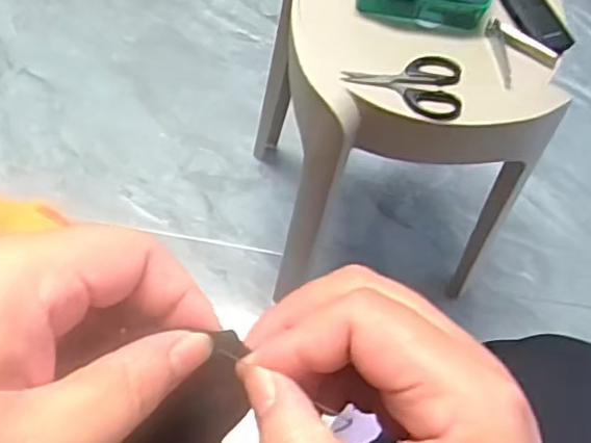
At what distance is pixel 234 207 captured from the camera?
1.048m

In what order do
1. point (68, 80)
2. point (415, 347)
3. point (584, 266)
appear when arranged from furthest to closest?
point (68, 80) > point (584, 266) > point (415, 347)

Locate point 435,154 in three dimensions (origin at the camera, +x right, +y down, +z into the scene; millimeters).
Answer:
(138, -66, 646)

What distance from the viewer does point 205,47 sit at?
1.186 metres

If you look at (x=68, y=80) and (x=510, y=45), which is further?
(x=68, y=80)

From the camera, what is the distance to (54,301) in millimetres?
166

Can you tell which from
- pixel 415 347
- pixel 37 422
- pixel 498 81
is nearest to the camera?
pixel 37 422

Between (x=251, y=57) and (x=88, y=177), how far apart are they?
0.367 metres

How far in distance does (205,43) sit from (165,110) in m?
0.166

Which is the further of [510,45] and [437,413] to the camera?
[510,45]

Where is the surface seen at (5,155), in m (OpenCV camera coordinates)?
(-0.477, -0.109, 1.056)

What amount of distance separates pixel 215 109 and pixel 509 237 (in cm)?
54.1

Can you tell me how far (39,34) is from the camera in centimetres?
117.9

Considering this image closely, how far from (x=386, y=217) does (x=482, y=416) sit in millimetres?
1005

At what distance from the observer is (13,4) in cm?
120.7

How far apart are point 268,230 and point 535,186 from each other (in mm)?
477

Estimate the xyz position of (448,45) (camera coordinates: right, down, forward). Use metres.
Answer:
(0.153, -0.176, 0.651)

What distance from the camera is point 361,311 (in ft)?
0.621

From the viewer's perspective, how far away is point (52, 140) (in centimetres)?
108.2

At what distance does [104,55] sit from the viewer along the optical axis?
1.168 meters

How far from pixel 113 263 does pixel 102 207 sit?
0.894 metres

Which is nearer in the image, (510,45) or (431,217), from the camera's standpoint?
(510,45)

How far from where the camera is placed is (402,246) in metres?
1.145
